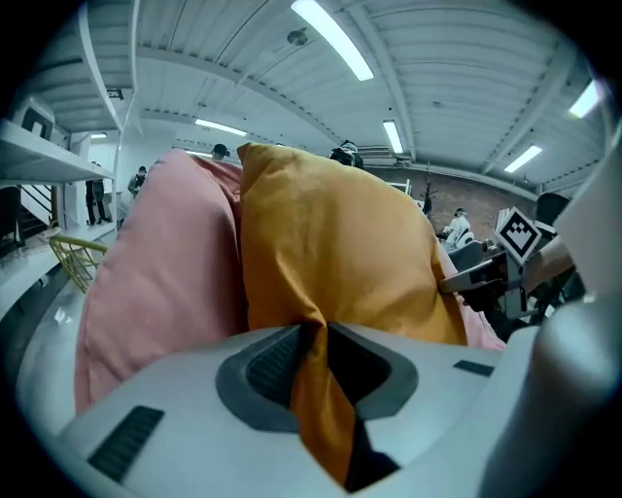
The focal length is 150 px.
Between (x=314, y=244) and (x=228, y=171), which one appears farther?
(x=228, y=171)

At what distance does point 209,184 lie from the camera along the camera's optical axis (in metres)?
0.171

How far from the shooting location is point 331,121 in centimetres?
264.1

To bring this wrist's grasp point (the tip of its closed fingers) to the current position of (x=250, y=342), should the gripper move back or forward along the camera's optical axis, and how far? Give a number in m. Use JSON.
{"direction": "back", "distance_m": 0.039}

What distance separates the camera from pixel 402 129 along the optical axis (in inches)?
85.43

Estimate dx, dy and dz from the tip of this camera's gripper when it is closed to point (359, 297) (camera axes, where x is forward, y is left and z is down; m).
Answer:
(0.011, -0.034, -0.012)

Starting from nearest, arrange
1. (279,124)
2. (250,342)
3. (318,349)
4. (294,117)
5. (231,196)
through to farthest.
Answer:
(250,342) < (318,349) < (231,196) < (294,117) < (279,124)

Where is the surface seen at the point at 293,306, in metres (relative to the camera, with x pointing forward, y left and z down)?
(0.104, 0.013, 0.042)

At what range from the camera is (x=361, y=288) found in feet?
0.405

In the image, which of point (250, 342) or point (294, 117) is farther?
point (294, 117)

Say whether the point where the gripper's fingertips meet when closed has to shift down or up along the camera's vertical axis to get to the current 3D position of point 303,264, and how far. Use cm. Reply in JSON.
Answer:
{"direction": "up", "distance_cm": 4.2}

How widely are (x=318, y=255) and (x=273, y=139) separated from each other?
512.0cm

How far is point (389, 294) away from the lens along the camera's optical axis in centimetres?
13.1

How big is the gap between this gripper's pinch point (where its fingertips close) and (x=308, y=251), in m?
0.054

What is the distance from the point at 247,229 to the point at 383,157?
4569 mm

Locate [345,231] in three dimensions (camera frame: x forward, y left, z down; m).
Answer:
(0.130, -0.031, -0.017)

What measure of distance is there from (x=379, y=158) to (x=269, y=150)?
453.5cm

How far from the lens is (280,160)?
0.422 ft

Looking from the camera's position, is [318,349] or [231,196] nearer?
[318,349]

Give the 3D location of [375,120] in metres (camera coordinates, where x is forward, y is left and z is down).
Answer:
(2.269, -1.320, -2.672)

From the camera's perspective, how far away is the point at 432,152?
2.641m

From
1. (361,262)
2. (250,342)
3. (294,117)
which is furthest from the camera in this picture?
(294,117)

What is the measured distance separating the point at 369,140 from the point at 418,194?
1934mm

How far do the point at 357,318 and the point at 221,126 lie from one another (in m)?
4.137

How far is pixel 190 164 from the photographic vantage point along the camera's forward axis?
0.157 metres

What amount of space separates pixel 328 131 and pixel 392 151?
1759 millimetres

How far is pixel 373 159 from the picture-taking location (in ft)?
11.624
